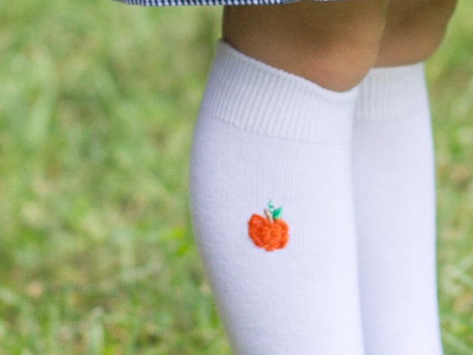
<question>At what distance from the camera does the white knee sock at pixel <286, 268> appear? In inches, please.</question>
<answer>I'd estimate 28.4 in.</answer>
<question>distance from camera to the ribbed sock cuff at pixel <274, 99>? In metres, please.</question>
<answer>0.715 m or so.</answer>
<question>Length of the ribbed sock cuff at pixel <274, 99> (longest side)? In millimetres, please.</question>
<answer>About 71 mm, I think.</answer>
